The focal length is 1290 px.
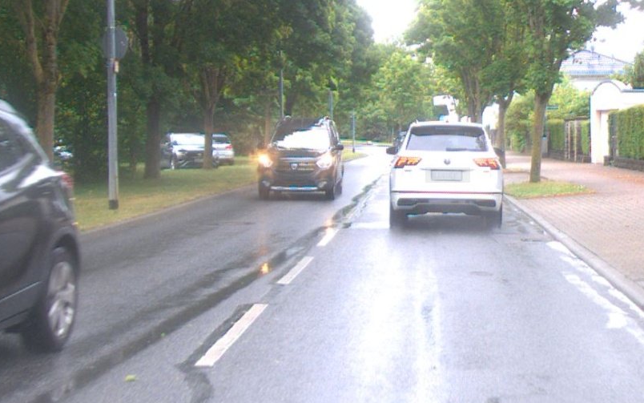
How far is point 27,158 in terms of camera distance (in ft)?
28.3

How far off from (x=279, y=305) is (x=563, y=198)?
1676cm

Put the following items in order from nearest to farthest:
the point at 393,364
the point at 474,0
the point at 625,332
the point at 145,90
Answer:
the point at 393,364
the point at 625,332
the point at 145,90
the point at 474,0

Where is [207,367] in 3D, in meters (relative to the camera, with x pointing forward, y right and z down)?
(8.26, -0.71, 0.98)

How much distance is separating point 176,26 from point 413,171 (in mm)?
22991

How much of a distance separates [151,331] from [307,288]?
2779 millimetres

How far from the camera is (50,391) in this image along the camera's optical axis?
25.3ft

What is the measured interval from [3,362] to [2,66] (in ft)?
94.4

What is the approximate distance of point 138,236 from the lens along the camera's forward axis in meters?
18.7

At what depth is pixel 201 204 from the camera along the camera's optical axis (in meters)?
26.6

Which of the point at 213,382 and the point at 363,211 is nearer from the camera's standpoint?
the point at 213,382

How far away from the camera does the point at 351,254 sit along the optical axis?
51.5ft

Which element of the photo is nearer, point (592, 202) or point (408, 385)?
point (408, 385)

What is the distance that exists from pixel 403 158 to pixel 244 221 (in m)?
3.31

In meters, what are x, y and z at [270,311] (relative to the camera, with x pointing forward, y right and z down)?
(10.70, -0.41, 0.85)

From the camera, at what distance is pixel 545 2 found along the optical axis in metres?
32.8

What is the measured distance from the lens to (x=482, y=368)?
26.8 feet

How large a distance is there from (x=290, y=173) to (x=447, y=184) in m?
10.5

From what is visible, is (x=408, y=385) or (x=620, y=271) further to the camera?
(x=620, y=271)

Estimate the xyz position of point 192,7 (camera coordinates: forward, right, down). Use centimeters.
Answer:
(3726, -367, -527)

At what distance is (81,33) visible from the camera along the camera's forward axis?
30.9 m

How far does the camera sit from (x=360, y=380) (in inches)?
307

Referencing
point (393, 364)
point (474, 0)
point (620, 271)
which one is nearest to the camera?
point (393, 364)
